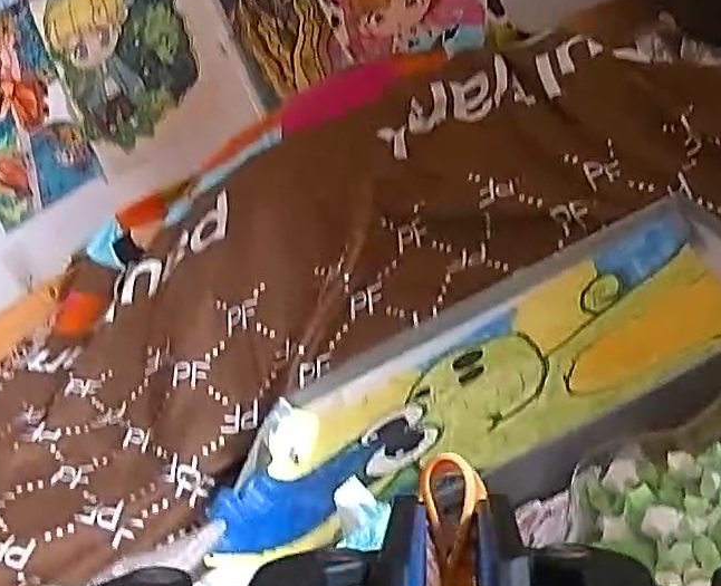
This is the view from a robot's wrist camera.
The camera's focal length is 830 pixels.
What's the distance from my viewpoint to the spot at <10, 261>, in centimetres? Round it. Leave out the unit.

149

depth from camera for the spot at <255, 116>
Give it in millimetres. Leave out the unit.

1322

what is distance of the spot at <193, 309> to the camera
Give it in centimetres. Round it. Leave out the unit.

80

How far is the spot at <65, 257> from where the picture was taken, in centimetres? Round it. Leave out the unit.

146

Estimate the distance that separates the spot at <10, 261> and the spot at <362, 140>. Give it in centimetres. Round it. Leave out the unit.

93

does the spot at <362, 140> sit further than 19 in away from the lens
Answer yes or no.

yes

